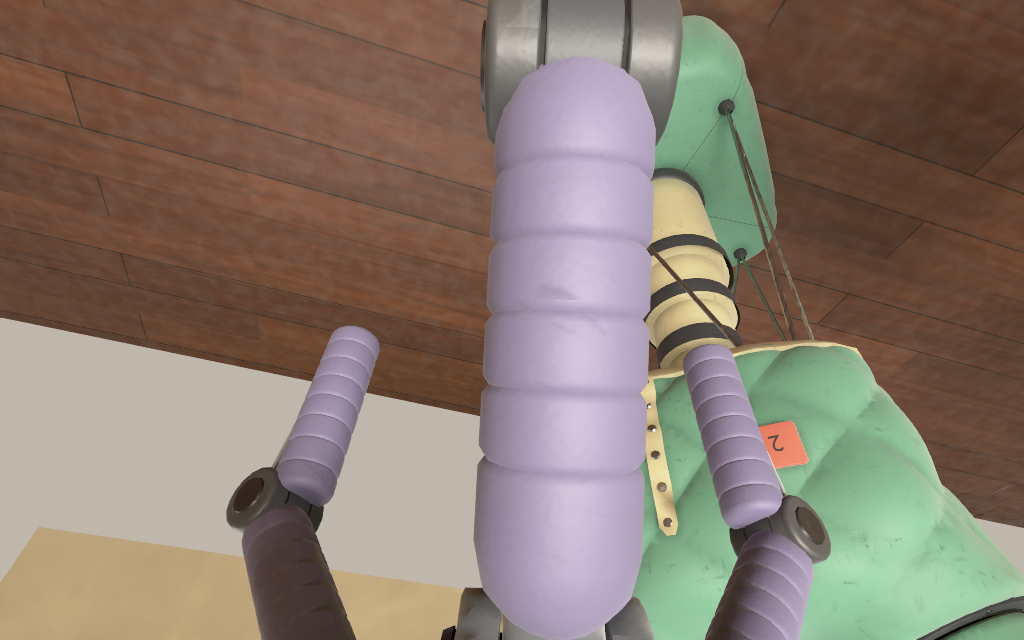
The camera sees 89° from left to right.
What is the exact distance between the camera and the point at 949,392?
1.766m

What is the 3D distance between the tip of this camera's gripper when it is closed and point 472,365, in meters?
1.660

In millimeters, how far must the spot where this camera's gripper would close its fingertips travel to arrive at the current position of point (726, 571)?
421

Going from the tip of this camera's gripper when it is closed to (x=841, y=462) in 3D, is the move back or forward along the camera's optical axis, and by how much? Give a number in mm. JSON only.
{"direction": "forward", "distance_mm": 310}

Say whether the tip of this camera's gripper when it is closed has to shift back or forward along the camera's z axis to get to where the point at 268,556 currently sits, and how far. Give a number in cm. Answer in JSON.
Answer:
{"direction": "back", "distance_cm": 3.0}

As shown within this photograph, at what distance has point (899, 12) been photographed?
3.223ft

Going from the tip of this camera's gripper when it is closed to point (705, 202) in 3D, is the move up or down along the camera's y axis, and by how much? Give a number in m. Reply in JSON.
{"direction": "up", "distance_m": 0.226}

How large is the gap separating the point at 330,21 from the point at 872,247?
4.579 ft

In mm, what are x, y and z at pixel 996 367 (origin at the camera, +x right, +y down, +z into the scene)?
(1542, 151, 1667)

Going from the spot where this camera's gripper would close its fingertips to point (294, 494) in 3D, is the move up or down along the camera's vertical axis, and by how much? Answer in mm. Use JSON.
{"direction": "down", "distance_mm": 51}

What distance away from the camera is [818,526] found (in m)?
0.113

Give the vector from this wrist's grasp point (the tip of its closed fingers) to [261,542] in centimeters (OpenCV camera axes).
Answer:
(-5.6, 5.7, -2.7)

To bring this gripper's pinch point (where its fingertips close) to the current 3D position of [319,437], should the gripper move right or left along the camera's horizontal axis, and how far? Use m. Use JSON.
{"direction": "left", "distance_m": 0.051}

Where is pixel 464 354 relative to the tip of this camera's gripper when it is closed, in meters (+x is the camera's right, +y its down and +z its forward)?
(-0.164, 0.127, 1.607)

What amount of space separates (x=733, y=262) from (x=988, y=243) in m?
0.746

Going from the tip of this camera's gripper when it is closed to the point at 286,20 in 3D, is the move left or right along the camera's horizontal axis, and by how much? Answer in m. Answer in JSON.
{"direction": "left", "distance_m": 0.454}

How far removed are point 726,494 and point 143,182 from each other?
5.237 feet

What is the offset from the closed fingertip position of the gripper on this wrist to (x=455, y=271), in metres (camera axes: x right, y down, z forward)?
(-0.166, -0.124, 1.353)

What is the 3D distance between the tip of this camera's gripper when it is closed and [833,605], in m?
0.438

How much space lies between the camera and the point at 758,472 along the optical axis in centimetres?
11.7
